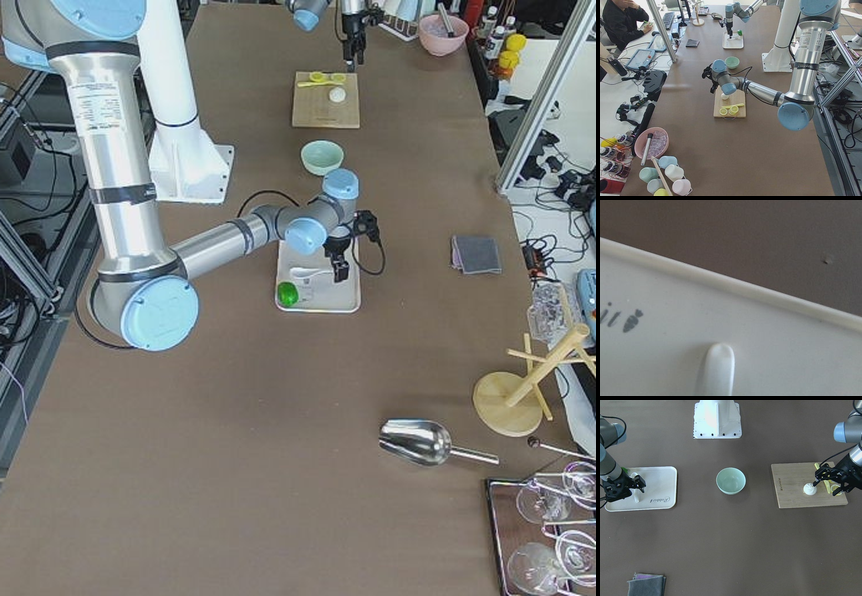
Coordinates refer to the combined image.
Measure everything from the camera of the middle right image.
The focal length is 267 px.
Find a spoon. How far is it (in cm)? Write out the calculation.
Location: (719, 371)
Edges: (699, 371), (734, 375)
Apparent size = sqrt((734 - 699)^2 + (375 - 371)^2) = 35 px
Actual size: about 2.1 cm
Depth = focal length * actual size / apparent size = 267 * 2.1 / 35 = 16.0 cm
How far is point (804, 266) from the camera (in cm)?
16.8
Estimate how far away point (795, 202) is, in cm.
16.9
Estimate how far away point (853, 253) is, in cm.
16.6
